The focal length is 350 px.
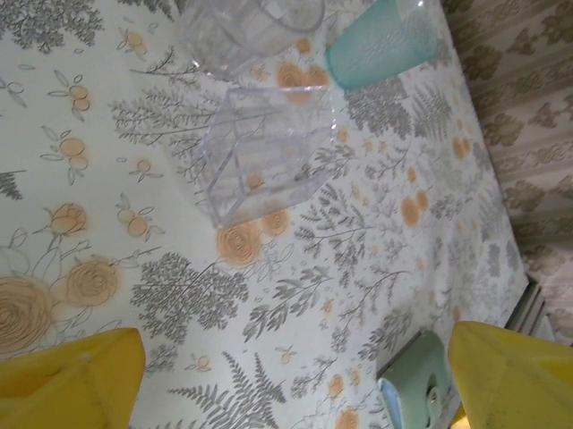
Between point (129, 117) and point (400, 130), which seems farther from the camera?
point (400, 130)

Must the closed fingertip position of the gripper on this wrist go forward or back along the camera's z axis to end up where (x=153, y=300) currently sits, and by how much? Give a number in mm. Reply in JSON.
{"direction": "forward", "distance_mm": 131}

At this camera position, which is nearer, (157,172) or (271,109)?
(157,172)

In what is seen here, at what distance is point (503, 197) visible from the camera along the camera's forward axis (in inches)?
27.54

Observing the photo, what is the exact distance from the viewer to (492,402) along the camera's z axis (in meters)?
0.075

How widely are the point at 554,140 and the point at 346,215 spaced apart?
0.529 metres

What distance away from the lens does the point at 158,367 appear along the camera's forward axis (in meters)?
0.219

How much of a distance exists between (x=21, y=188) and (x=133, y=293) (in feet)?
0.282

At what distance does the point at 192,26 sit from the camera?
0.253 metres

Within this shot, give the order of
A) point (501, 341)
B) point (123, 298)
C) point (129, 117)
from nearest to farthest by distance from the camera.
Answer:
point (501, 341) → point (123, 298) → point (129, 117)

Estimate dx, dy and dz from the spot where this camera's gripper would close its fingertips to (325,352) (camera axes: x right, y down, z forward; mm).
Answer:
(30, 89, 219)

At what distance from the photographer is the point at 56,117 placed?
0.208 metres

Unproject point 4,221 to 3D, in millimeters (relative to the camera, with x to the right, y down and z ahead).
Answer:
(-151, 3, 183)

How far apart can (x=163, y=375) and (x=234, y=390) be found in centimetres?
5.5

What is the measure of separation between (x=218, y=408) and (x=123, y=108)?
8.51 inches

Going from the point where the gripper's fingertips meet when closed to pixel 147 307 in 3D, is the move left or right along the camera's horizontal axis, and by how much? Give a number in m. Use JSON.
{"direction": "left", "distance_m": 0.093}

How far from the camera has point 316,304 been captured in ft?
1.035

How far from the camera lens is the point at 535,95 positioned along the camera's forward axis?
640mm

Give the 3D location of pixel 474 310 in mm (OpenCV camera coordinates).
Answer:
(276, 143, 518)

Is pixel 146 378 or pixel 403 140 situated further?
pixel 403 140

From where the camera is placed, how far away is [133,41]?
248 mm

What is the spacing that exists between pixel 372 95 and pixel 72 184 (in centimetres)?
35.9

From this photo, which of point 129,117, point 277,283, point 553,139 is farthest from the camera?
point 553,139

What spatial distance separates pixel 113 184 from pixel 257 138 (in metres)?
0.126

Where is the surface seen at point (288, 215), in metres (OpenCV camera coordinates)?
(-0.001, 0.001, 0.314)

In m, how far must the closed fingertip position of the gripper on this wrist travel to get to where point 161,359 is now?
0.164

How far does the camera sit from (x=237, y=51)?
24.9 cm
